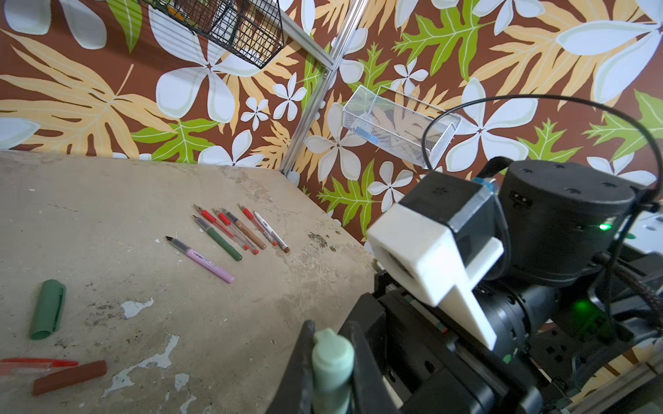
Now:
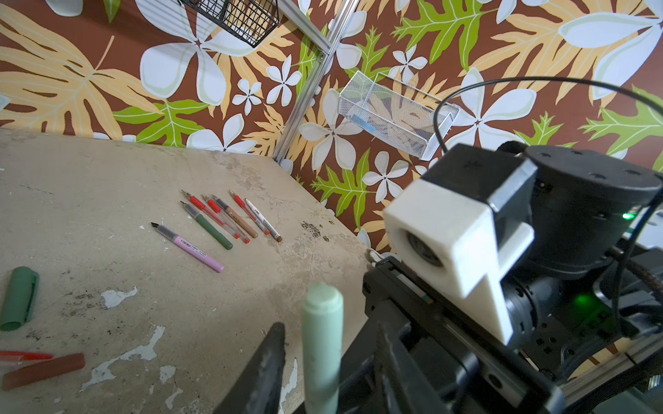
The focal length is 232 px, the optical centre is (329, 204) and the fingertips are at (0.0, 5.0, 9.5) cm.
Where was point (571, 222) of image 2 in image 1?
[552, 234]
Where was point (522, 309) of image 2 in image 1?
[514, 316]
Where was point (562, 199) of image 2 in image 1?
[541, 213]
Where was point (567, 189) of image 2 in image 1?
[544, 204]
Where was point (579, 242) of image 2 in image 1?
[563, 252]
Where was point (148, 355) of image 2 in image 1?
[164, 363]
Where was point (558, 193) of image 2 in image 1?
[537, 207]
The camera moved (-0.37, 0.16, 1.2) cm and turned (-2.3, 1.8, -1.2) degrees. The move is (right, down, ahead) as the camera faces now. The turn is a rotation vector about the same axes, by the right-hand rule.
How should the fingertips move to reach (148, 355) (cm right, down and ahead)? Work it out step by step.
Match in image 1: (164, 363)
Lens distortion: small
With the camera's turn undone = (164, 363) rotated by (2.3, -1.8, 1.2) degrees = (154, 350)
Disparity in x = 154 - 148 = 6 px, too small to triangulate
Depth ≈ 22.8 cm
Right of the camera ≈ -17.9 cm
Down from the camera ≈ 13.9 cm
Offset = (right, down, depth) - fingertips = (-17.9, 13.9, 22.8) - (0.0, 5.0, 9.5) = (-17.9, 8.9, 13.3) cm
Would the fingertips close on that exact spot? no
